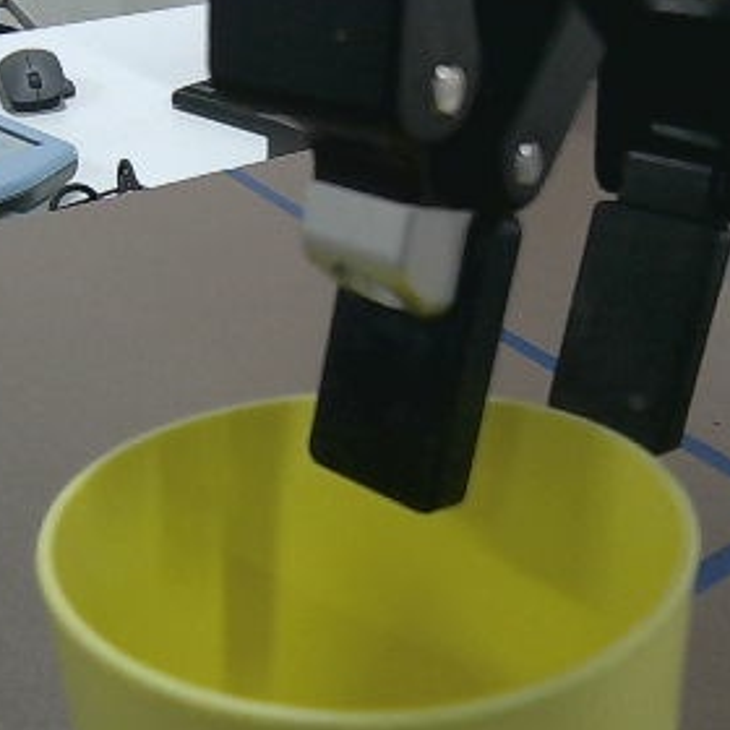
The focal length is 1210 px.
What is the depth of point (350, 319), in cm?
15.1
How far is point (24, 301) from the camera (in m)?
0.581
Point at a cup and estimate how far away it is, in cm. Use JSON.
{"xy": [363, 715], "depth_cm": 11.0}
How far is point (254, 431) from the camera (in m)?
0.163
